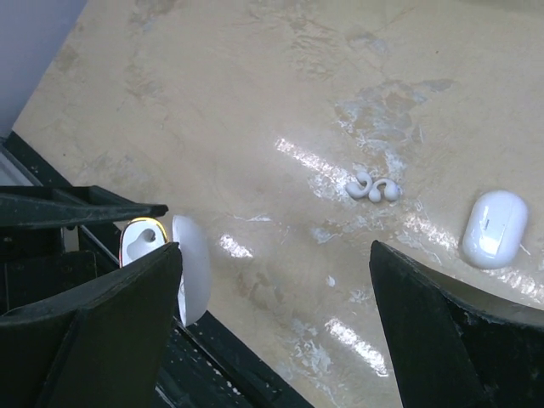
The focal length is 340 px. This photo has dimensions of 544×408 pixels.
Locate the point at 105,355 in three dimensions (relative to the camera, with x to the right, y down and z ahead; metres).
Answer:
(-0.043, 0.037, 0.082)

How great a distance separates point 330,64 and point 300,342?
0.30 meters

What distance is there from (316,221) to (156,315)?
24.6 cm

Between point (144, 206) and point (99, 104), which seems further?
point (99, 104)

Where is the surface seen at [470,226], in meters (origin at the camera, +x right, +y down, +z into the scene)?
(0.162, 0.015, 0.281)

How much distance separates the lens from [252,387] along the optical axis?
339 mm

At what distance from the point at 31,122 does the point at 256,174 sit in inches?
16.82

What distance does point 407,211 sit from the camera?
31.7 centimetres

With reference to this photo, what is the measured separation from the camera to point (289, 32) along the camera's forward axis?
40.0 centimetres

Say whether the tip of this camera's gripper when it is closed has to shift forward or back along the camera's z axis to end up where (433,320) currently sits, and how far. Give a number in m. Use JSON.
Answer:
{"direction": "back", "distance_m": 0.063}

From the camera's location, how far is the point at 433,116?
0.32 m

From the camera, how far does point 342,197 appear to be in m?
0.34

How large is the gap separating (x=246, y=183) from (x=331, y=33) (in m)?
0.20

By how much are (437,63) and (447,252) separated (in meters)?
0.19

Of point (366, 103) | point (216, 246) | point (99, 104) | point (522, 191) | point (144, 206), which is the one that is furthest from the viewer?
point (99, 104)

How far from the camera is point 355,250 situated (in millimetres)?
328

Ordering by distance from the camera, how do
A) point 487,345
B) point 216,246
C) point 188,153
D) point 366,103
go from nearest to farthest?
point 487,345, point 366,103, point 216,246, point 188,153

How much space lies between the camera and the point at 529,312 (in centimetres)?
7.2

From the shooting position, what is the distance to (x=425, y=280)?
0.10 m

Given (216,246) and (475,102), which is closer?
(475,102)

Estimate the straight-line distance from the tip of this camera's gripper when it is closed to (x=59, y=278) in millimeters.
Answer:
145

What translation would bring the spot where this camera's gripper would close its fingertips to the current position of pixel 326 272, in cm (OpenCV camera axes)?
(4.9, 4.5, 18.5)

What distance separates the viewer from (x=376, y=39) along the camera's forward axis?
0.36m

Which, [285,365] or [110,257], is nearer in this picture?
[285,365]

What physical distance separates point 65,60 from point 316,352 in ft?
1.92

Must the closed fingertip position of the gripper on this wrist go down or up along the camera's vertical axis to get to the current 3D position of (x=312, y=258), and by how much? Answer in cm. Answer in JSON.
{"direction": "down", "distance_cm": 3.3}

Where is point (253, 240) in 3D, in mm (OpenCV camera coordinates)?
(-27, 34, 368)
